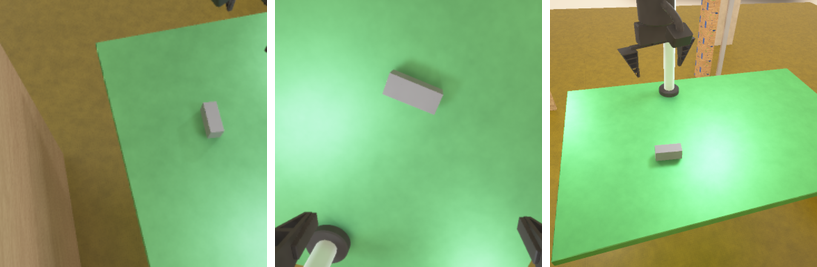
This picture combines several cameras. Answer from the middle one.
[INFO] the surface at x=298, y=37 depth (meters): 0.419
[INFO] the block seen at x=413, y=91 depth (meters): 0.392
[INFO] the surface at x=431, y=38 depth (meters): 0.398
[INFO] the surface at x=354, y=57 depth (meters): 0.421
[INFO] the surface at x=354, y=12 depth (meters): 0.397
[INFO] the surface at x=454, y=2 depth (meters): 0.377
